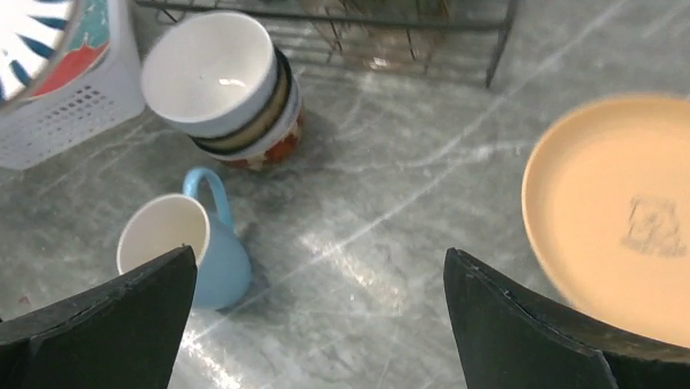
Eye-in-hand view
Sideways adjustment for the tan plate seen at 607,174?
Roughly 223 mm to the right.

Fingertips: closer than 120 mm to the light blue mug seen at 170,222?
no

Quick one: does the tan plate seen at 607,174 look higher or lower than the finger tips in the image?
In the image, the tan plate seen at 607,174 appears higher than the finger tips.

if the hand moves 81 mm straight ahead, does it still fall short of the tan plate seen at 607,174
yes

